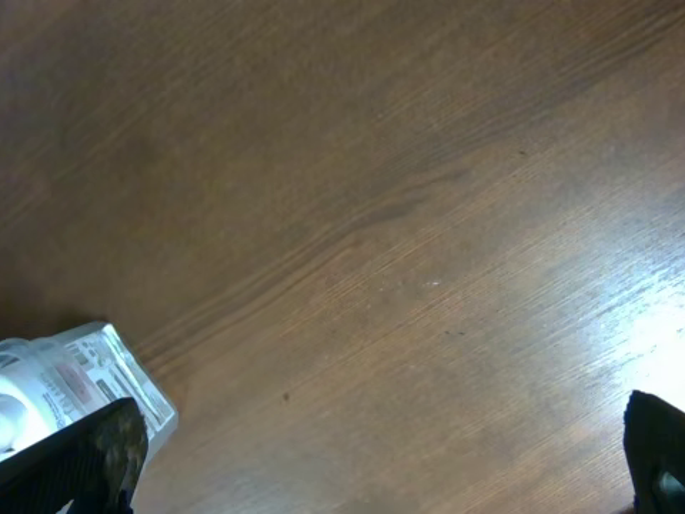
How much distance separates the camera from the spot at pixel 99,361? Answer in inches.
13.8 in
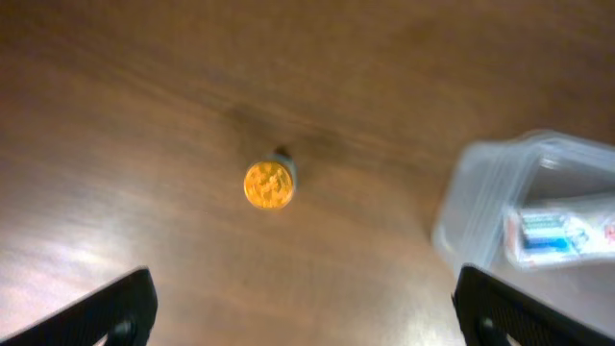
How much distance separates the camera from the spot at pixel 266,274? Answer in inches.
12.3 in
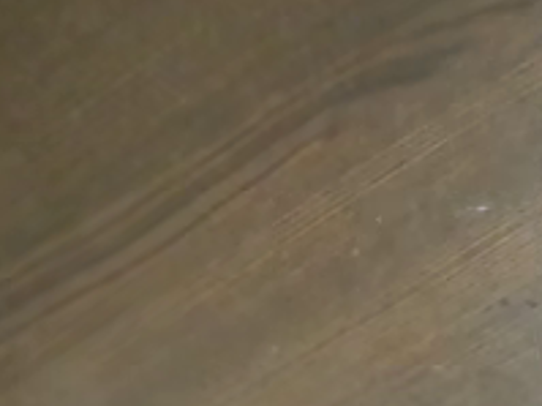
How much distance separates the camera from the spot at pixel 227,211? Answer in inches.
14.8 in
